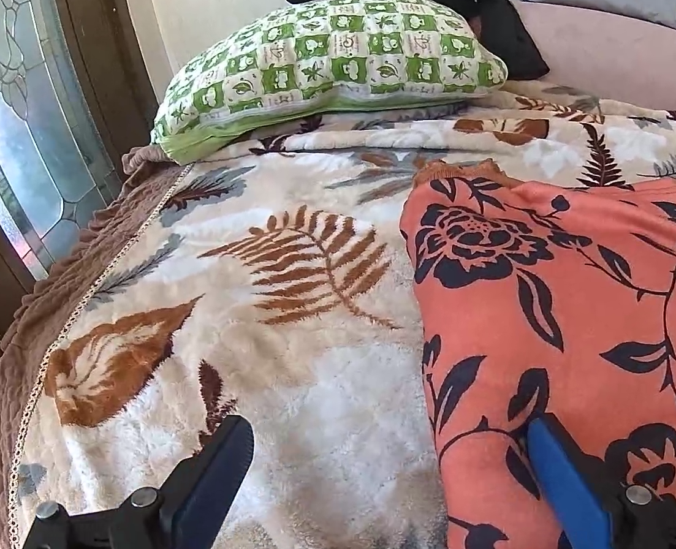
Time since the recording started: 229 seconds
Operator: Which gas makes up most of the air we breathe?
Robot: Nitrogen makes up most of the air we breathe.
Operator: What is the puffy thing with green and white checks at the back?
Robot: It is a pillow.
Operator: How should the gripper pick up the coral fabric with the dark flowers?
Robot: Gently pinch a fold
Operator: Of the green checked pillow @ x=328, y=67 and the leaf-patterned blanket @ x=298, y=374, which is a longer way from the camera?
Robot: green checked pillow
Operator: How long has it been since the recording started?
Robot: It has been 229 seconds since the recording started.
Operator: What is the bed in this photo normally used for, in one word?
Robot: Sleeping
